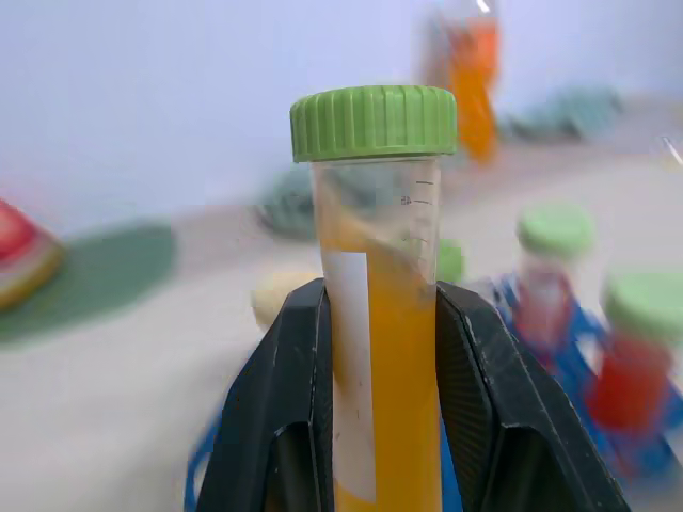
Q1. Camera-to-yellow tube at (381,321) range? No need to be exact. Tell me briefly.
A1. I'd estimate 0.08 m.

Q2. Camera-to-pixel (558,293) range? No need to be exact. Tell me briefly.
A2. I'd estimate 0.23 m.

Q3. Camera-to-pixel (544,402) range? No need to be exact. Tell me briefly.
A3. I'd estimate 0.06 m.

Q4. Camera-to-pixel (416,220) range? No need to be exact. Tell me briefly.
A4. I'd estimate 0.08 m.

Q5. Camera-to-pixel (443,316) range? No need to be exact. Tell me briefly.
A5. I'd estimate 0.08 m.

Q6. Camera-to-pixel (60,237) range? No need to be exact. Tell me briefly.
A6. I'd estimate 0.55 m.

Q7. Which lies at a shorter distance from the camera: pixel (573,378) or pixel (401,294)? Tell me briefly.
A7. It looks like pixel (401,294) is nearer.

Q8. What's the straight distance from the yellow tube at (381,321) over to pixel (60,237)? No need to be exact. Tell me briefly.
A8. Somewhere around 0.60 m.

